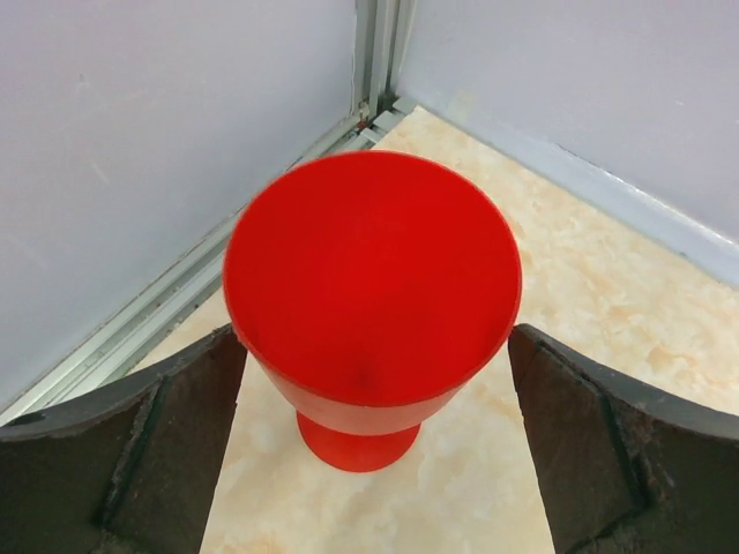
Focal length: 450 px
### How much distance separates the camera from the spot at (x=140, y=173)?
About 28.0 cm.

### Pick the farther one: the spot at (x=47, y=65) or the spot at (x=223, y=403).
The spot at (x=47, y=65).

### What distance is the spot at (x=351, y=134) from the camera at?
About 42.0 cm.

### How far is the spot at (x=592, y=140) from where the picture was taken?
About 36.1 cm.

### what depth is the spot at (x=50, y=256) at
About 26.0 cm.

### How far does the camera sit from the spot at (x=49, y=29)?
About 19.7 cm.

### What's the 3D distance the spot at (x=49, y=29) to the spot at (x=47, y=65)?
About 1.5 cm.

